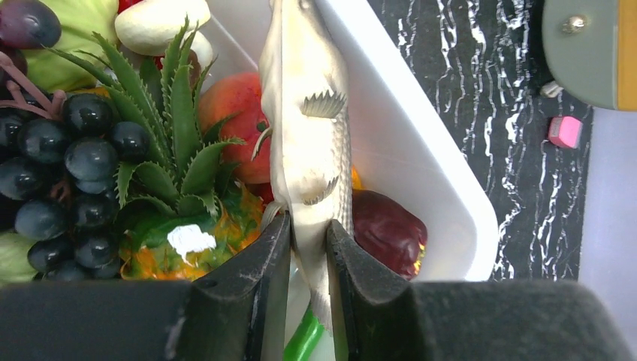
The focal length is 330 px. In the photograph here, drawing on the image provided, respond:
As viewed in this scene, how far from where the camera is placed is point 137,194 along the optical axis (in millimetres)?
162

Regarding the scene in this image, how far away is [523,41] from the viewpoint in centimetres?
44.8

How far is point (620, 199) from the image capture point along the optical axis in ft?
1.88

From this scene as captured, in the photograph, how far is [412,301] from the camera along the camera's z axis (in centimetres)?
3.2

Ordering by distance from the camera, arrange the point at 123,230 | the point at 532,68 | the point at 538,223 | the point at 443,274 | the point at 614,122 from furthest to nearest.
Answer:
the point at 614,122 → the point at 538,223 → the point at 532,68 → the point at 443,274 → the point at 123,230

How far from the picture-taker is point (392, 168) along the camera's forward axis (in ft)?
0.75

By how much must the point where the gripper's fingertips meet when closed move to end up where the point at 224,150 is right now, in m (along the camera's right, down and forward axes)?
(-0.052, -0.039, 0.048)

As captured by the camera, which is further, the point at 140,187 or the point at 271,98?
the point at 140,187

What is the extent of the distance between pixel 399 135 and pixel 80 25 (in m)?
0.18

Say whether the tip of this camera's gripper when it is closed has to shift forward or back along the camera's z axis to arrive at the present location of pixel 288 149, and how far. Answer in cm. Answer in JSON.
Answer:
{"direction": "back", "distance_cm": 2.0}

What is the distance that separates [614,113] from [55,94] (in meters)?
0.79

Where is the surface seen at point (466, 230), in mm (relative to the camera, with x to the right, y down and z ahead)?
(105, 32, 221)

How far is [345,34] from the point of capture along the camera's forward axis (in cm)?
15.9

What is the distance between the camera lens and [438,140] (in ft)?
0.61

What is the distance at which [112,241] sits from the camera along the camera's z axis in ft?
0.51

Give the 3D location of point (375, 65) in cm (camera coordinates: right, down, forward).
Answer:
(3.2, -6.0, 16.3)

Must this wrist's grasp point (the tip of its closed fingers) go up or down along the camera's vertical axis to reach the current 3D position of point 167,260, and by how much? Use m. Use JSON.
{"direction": "down", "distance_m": 0.020}

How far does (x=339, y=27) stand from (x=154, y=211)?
0.13 m

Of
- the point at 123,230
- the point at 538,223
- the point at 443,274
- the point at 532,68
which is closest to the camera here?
the point at 123,230

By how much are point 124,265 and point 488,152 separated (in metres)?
0.44

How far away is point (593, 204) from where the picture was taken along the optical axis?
0.60 metres

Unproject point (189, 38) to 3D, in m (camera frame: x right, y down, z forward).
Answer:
(-0.059, -0.069, 0.154)

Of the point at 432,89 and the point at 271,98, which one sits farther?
the point at 432,89

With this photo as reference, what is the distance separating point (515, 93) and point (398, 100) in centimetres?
37.8

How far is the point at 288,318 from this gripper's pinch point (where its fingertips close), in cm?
15.7

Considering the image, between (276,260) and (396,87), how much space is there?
0.382 ft

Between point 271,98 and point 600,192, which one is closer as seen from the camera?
point 271,98
